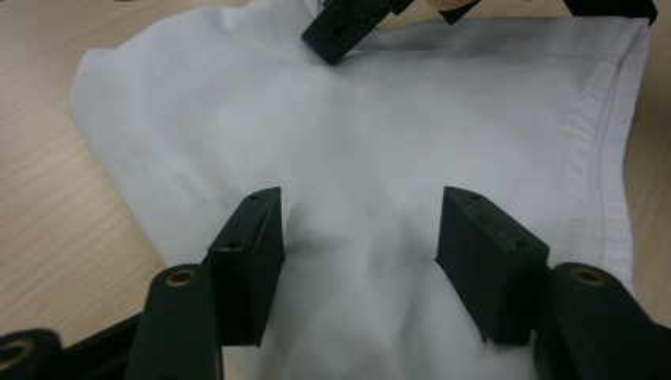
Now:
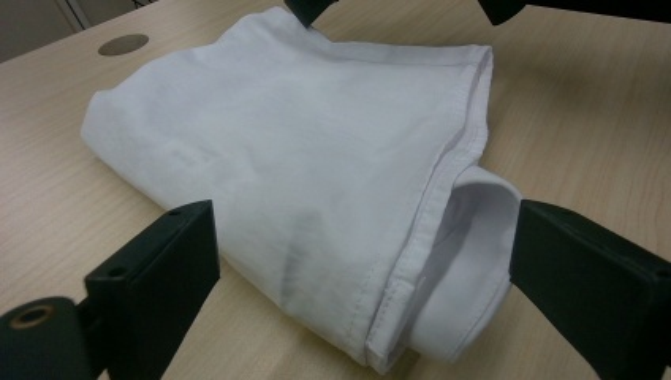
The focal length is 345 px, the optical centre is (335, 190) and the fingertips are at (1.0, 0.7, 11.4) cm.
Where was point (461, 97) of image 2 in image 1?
[589, 114]
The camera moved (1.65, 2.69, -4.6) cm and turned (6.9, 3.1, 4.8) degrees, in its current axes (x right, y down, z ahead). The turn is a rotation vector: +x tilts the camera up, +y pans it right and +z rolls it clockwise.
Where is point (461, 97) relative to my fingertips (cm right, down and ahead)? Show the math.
In image 1: (589, 114)
Lens distortion: small
Corrected for the turn = (589, 114) rotated by (-6.9, -3.1, -4.8) degrees = (551, 140)
Disparity in x = 551 - 461 = 90 px
Pixels from centre = 551 - 335 = 216 px
Depth = (focal length · move right - pixels from centre · move ahead) / disparity = (345 · 1.65 - 216 · (-4.6)) / 90 = (569.25 - (-993.6)) / 90 = 1562.85 / 90 = 17.4 cm
Right of the camera = (x - centre x) · depth / focal length = (461 - 335) · 17.4 / 345 = 6.4 cm
Down from the camera = (y - centre y) · depth / focal length = (97 - 190) · 17.4 / 345 = -4.7 cm
From the fingertips = (right, down, depth) - fingertips = (6.4, -4.7, 17.4) - (1.0, 0.7, 11.4) = (5.4, -5.4, 6.0) cm
Would closing now pinch that exact spot? no
